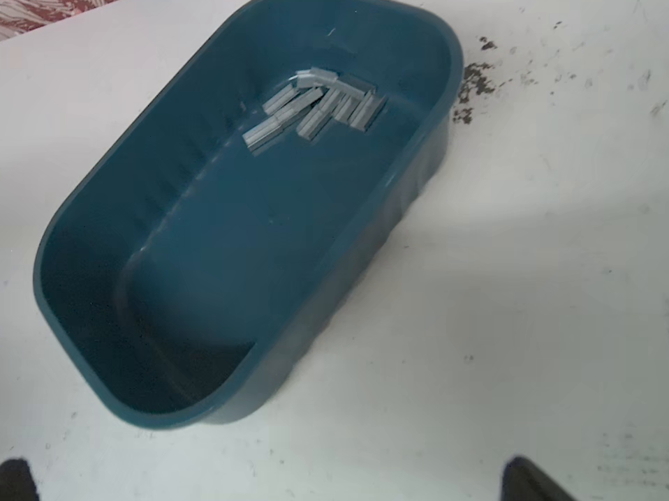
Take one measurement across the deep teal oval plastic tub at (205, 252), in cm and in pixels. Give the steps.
Actual size ≈ 24.4 cm
Edge pixels: (97, 394), (389, 1)
Apparent size = sqrt((389 - 97)^2 + (394 - 1)^2) = 490 px
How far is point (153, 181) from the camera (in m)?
0.318
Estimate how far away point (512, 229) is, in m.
0.245
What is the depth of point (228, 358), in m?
0.266
